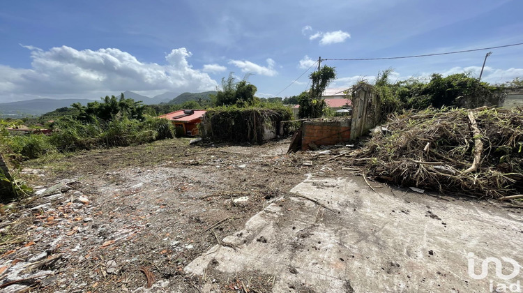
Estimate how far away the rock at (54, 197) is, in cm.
327.3
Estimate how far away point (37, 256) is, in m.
1.90
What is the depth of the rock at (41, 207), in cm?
291.4
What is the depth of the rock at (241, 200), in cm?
302.5
